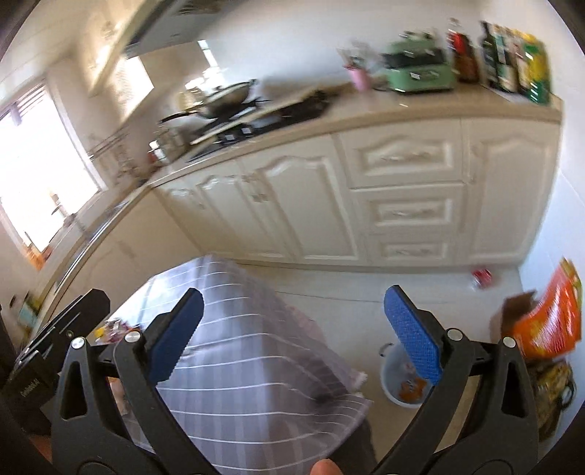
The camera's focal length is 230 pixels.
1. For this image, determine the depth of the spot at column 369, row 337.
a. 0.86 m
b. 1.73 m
a
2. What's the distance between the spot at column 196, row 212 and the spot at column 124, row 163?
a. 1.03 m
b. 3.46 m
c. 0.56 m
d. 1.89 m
a
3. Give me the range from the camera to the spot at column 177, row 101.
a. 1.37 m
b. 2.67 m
a
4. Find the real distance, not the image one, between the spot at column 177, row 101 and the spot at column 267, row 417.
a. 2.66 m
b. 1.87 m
b
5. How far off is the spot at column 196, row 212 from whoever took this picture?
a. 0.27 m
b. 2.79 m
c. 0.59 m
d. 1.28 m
d
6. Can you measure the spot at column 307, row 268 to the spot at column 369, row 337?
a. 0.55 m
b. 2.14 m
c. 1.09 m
a
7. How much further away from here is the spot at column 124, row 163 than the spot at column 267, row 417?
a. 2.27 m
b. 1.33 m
b
